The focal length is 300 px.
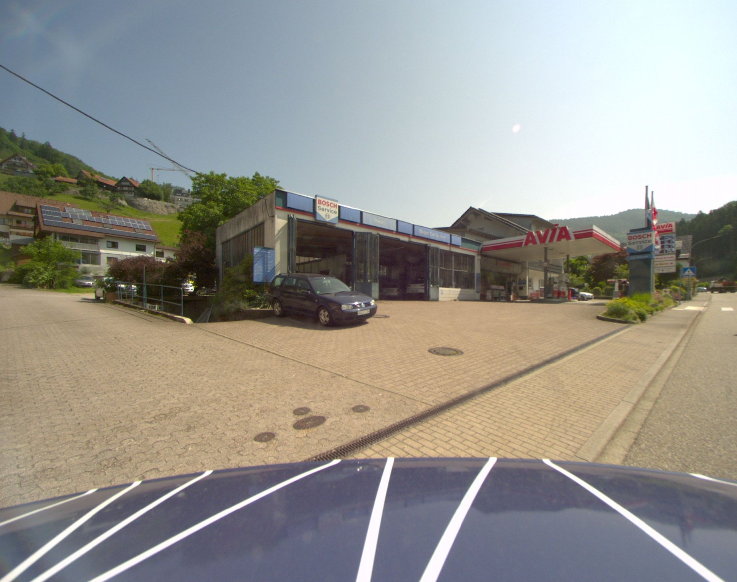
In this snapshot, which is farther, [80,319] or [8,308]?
[8,308]

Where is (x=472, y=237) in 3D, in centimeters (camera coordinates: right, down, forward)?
(820, -414, 2326)

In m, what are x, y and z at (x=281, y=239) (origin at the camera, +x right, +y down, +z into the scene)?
(-3.77, -2.27, 13.95)

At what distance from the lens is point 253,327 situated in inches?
378

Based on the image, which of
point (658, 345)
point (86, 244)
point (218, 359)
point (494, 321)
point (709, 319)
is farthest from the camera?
point (86, 244)

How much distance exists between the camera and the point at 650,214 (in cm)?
1688

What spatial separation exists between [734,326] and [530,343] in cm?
965

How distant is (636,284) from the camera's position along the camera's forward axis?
51.9 feet

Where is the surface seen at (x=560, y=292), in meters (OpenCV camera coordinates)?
(15.24, 0.14, 22.80)

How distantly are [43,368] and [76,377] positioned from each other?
1003 mm

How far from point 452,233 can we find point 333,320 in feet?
51.0

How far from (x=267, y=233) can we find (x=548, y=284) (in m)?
19.8

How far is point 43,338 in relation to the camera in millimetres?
7860

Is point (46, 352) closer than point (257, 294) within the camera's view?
Yes

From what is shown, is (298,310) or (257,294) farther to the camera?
(257,294)

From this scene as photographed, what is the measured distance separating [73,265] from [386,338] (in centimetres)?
3925

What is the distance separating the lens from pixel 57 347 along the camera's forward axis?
7029 mm

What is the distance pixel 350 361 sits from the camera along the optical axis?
19.8 feet

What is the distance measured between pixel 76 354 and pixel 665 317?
20793 millimetres

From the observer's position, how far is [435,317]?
1147cm

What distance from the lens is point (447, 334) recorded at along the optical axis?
8340mm

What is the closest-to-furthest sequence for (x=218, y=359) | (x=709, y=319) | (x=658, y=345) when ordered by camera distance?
1. (x=218, y=359)
2. (x=658, y=345)
3. (x=709, y=319)

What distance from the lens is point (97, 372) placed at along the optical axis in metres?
5.37
